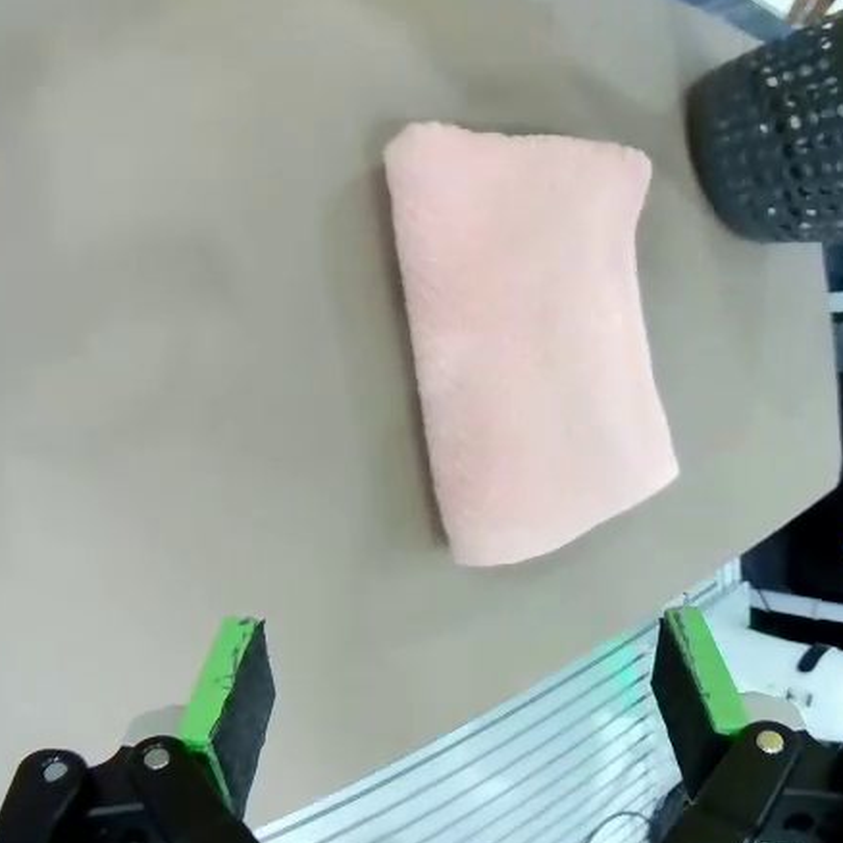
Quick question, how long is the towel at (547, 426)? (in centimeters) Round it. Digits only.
24
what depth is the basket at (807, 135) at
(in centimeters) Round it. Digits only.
51
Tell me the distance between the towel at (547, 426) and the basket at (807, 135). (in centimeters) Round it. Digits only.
36
